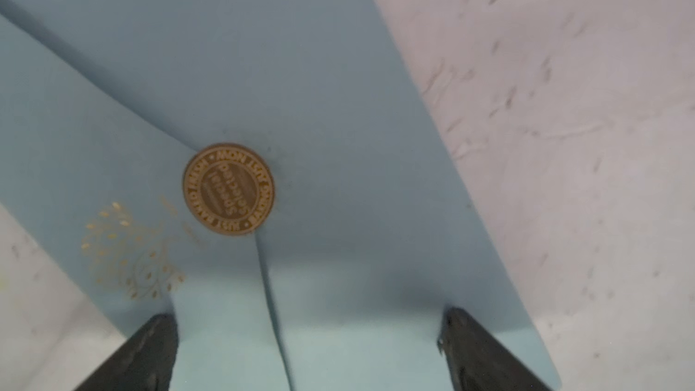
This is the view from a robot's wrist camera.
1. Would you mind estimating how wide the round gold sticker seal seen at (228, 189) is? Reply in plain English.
Best guess: 1.0 inches.
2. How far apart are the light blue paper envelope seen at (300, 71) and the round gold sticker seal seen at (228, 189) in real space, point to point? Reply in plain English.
I get 1.4 inches.
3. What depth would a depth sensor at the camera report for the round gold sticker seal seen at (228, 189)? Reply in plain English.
I'd estimate 3.4 inches.
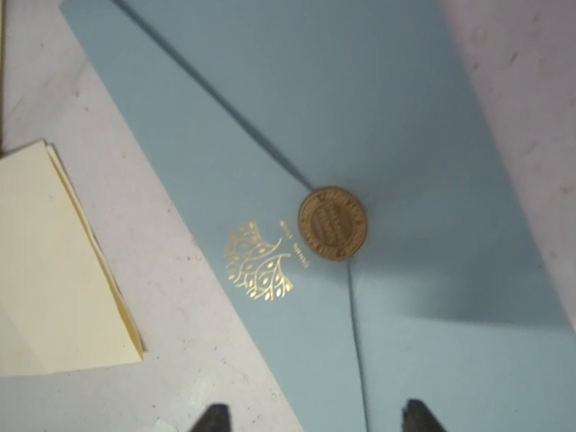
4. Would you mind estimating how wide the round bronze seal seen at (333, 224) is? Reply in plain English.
Best guess: 1.0 inches.
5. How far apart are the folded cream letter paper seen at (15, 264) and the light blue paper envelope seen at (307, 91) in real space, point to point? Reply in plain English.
I get 7.1 inches.
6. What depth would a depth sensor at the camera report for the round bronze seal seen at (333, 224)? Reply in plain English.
I'd estimate 4.8 inches.
